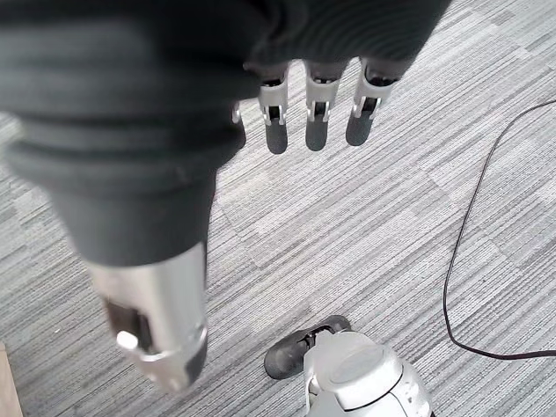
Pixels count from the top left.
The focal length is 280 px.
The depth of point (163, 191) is 6.1 cm.
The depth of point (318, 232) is 61.0 cm.
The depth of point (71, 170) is 5.4 cm.
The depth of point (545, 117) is 70.6 cm.
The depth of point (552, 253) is 58.6 cm.
